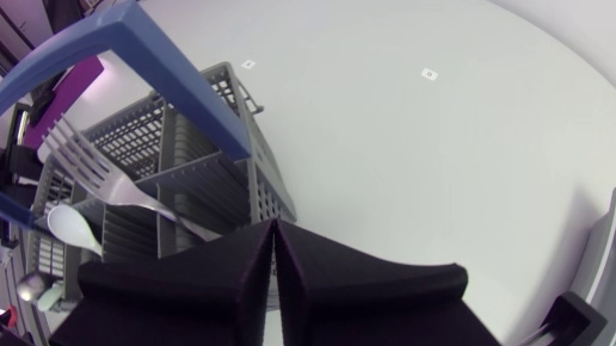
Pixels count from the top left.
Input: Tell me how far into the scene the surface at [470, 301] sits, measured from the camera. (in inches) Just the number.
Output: 6.9
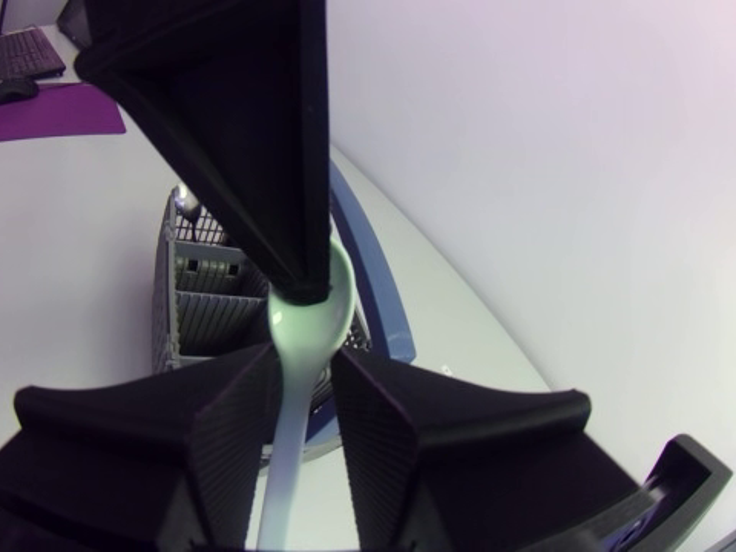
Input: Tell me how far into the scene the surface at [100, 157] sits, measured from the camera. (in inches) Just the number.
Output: 14.8
